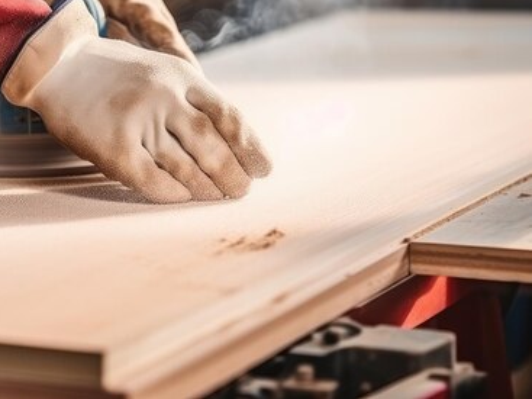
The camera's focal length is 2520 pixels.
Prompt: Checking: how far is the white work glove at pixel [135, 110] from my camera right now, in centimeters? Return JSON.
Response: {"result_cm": 179}

